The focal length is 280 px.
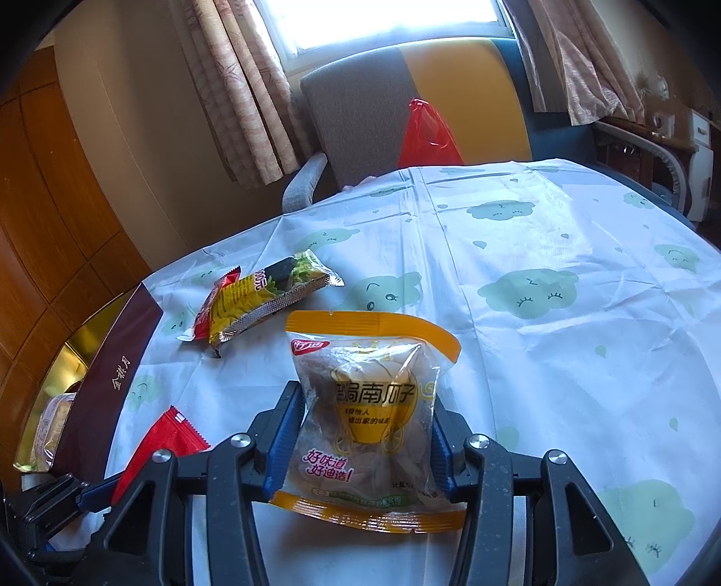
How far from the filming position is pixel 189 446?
0.131 metres

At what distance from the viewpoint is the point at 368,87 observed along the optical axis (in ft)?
2.327

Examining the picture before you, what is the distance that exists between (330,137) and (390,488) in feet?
3.291

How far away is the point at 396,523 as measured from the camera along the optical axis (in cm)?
7.9

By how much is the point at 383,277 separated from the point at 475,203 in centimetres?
14.6

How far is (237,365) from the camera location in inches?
7.24

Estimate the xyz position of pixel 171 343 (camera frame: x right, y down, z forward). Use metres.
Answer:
(-0.192, 0.029, 0.240)

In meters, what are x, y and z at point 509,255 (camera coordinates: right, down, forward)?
(0.112, -0.044, 0.179)

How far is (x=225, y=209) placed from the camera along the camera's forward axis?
1261 mm

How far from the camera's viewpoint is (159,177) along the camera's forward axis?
3.650 ft

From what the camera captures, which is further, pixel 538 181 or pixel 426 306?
pixel 538 181

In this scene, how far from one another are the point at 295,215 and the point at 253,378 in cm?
26.7

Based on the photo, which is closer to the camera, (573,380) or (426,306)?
(573,380)

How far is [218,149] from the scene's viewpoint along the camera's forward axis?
102.2 centimetres

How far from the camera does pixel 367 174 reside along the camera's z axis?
880mm

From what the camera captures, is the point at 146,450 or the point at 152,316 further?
the point at 152,316

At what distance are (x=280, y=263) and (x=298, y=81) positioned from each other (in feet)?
3.525
